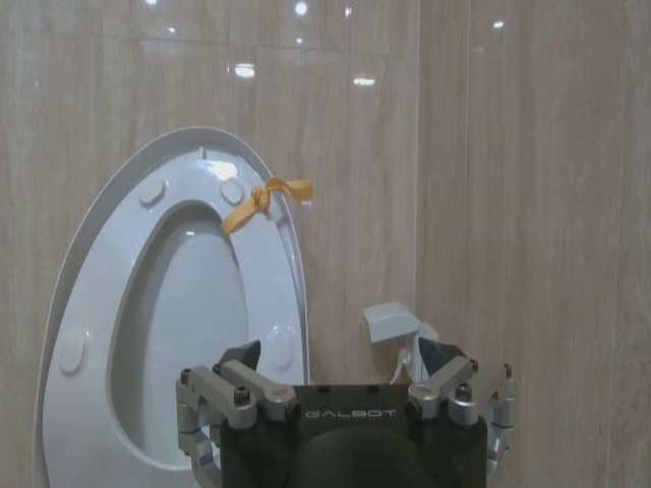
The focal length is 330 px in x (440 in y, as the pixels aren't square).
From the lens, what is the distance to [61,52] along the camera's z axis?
0.758 m

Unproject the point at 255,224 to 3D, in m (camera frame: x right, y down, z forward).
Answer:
(-0.110, -0.031, 0.511)

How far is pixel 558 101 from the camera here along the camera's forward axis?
38.8 centimetres

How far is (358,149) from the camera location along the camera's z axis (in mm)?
821

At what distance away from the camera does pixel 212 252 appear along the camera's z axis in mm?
543

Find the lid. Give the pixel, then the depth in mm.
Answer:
[183, 325], 534 mm

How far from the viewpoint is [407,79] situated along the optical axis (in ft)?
2.689

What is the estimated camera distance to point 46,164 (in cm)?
76.7

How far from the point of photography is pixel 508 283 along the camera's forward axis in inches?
18.77

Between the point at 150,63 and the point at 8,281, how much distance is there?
1.674 feet

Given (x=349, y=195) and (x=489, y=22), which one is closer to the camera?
(x=489, y=22)

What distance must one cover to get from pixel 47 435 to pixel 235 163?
391mm

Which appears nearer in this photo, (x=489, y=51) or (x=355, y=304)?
(x=489, y=51)

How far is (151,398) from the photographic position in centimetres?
52.1

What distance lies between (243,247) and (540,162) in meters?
0.419

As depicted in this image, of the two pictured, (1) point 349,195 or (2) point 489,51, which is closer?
(2) point 489,51

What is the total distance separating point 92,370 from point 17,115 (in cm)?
61.0

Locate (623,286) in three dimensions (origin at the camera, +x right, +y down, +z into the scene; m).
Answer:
(0.283, 0.025, 0.308)
